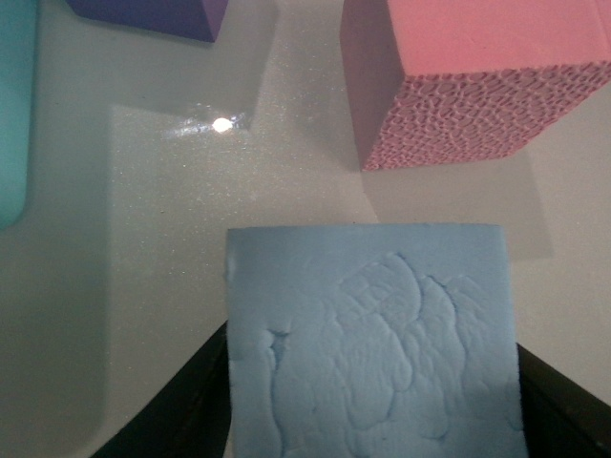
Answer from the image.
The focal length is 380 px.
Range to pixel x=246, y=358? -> The camera is 7.2 centimetres from pixel x=246, y=358.
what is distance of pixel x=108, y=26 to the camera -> That's 16.4 centimetres.
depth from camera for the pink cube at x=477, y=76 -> Its depth is about 9.1 centimetres.
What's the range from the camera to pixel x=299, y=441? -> The depth is 6.9 centimetres.
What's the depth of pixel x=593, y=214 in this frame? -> Depth: 14.9 centimetres.
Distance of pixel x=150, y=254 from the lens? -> Close to 14.1 centimetres.
